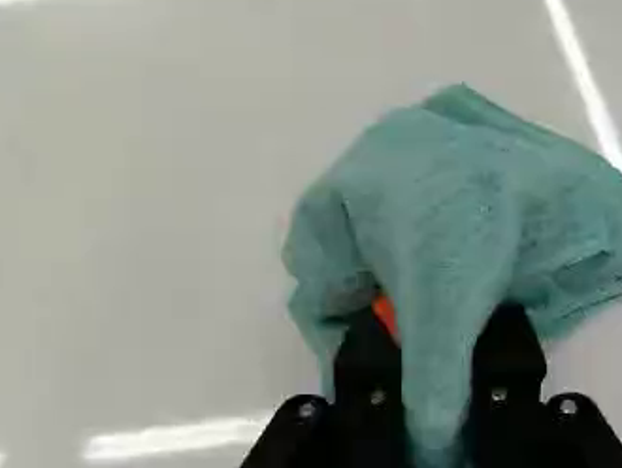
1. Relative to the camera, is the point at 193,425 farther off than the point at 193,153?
Nope.
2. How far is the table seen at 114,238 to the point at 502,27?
28 cm.
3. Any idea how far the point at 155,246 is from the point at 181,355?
7 cm.
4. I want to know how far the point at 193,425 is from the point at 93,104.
23 cm.
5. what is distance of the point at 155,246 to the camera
27 cm.
